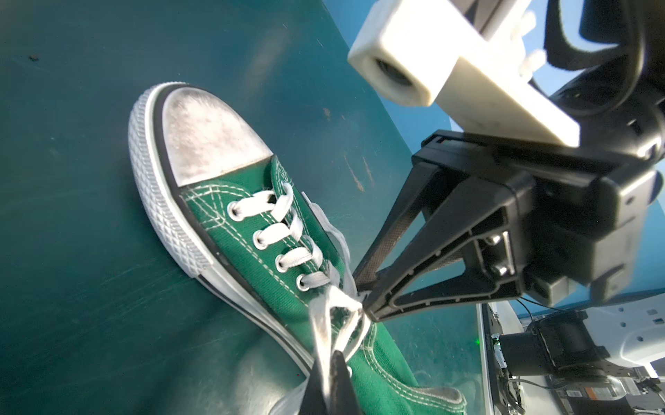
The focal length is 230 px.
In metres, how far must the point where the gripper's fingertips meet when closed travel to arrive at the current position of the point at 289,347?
0.054

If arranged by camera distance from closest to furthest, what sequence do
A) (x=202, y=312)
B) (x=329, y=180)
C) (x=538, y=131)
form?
(x=538, y=131), (x=202, y=312), (x=329, y=180)

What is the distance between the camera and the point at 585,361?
0.323 m

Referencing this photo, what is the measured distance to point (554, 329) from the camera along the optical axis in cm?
36.6

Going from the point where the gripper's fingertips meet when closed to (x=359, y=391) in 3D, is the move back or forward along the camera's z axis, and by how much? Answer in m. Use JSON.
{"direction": "forward", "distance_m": 0.035}

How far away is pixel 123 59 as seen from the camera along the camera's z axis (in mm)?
139

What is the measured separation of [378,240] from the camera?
0.144 meters

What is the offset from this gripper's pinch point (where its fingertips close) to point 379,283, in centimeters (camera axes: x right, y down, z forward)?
(2.9, -2.0, 3.5)

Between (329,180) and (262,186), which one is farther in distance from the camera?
(329,180)

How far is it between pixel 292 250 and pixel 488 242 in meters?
0.096

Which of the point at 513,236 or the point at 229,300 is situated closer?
the point at 513,236

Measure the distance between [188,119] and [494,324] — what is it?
1.915ft

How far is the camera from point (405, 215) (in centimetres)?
14.1

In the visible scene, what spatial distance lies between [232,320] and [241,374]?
0.085 ft

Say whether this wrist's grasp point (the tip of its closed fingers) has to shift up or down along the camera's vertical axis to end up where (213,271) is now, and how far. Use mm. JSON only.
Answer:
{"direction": "up", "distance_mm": 29}

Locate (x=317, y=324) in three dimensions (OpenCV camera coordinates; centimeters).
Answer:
(-0.4, 4.1, 10.2)

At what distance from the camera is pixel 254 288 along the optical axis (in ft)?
0.376

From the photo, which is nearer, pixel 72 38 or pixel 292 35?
pixel 72 38

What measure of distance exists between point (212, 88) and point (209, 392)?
18.9 centimetres

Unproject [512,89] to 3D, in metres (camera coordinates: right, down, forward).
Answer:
(0.057, -0.039, 0.072)

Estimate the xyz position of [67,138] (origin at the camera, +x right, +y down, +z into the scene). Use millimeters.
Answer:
(-121, -37, 108)

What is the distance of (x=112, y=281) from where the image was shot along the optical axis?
10.1 centimetres

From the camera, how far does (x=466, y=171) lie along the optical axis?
0.387 feet

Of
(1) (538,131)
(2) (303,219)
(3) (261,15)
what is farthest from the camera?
(3) (261,15)

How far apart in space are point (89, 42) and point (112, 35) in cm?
1.6

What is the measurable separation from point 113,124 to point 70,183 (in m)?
0.039

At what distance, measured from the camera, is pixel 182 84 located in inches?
4.63
